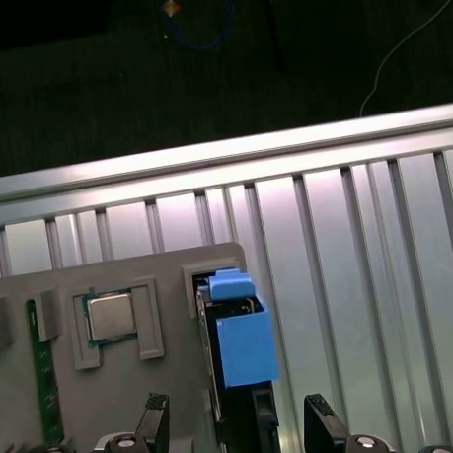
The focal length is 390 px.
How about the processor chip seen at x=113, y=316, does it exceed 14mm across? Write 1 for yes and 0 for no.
1
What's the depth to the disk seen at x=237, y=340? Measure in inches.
5.8
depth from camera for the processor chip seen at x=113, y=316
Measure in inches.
11.2
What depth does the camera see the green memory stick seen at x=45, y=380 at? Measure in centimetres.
27.6
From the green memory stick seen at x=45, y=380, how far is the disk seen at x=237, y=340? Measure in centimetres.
19.2
